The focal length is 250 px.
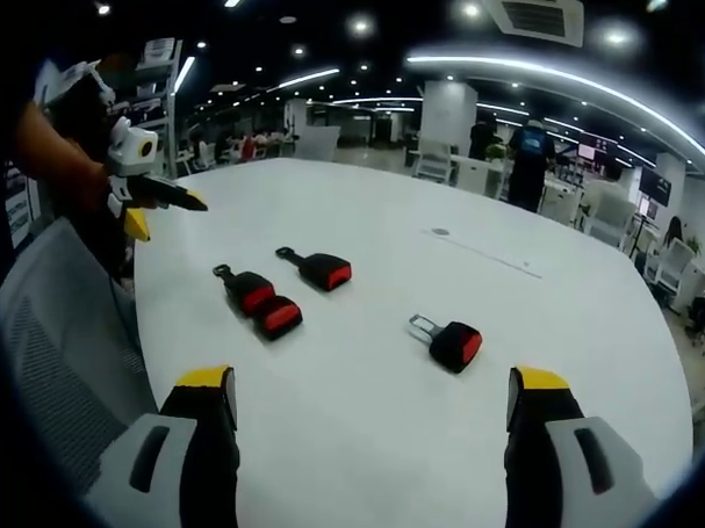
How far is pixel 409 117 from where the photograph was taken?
497.8 cm

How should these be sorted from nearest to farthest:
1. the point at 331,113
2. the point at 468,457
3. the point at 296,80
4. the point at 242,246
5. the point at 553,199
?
1. the point at 468,457
2. the point at 242,246
3. the point at 553,199
4. the point at 296,80
5. the point at 331,113

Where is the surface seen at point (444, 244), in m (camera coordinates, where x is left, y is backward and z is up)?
(-0.204, -0.518, 0.044)

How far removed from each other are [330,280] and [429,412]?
0.219m

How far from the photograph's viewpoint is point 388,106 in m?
5.167

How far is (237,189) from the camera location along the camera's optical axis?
3.027 feet

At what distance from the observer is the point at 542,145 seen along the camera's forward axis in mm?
1937

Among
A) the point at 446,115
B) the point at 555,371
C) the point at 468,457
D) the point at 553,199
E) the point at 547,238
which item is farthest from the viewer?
the point at 446,115

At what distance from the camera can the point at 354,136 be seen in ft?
17.980

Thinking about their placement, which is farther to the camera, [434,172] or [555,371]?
[434,172]

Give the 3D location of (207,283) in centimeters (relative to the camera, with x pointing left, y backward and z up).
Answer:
(23.9, -35.1, -3.2)

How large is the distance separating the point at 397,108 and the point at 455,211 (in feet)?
18.738

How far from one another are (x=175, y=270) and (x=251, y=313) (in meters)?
0.233

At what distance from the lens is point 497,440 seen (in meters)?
0.151

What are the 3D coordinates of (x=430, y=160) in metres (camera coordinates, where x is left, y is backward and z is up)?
(-0.922, -2.648, 1.242)

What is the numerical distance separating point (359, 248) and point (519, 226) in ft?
1.996

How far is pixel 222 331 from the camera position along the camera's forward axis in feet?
0.880

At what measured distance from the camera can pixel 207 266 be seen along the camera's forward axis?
1.308 ft

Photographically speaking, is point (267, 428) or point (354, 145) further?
point (354, 145)

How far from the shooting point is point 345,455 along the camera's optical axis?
15.4 centimetres

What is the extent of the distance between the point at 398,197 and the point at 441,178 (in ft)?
6.916

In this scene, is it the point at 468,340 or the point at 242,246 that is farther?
the point at 242,246

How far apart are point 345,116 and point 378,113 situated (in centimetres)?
83.4
